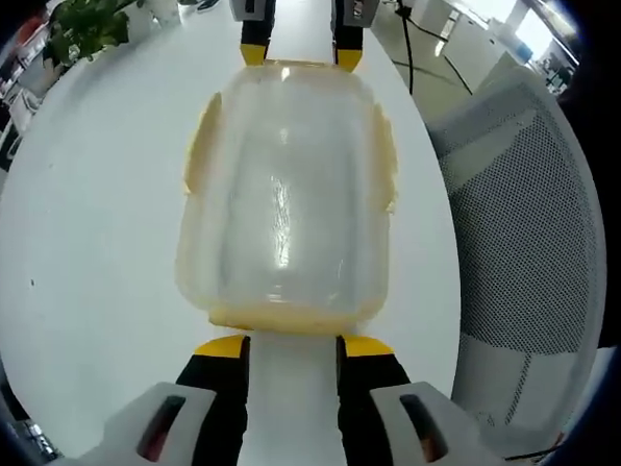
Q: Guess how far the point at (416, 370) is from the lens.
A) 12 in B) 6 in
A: B
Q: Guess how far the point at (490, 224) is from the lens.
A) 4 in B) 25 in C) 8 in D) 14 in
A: C
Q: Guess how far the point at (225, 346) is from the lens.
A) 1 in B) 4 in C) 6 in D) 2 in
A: B
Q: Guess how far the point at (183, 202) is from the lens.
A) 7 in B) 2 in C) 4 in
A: A
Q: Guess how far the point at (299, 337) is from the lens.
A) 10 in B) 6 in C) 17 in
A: B
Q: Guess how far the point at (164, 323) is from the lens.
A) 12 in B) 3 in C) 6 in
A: C
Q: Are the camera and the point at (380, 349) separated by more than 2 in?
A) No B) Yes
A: B
